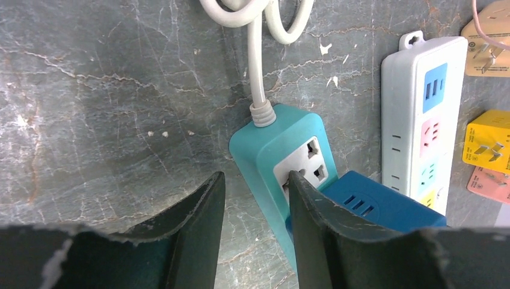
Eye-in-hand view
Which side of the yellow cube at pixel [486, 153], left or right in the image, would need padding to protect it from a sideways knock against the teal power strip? left
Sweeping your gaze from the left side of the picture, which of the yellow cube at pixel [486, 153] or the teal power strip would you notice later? the yellow cube
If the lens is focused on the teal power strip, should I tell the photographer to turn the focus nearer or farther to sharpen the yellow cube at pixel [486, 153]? farther
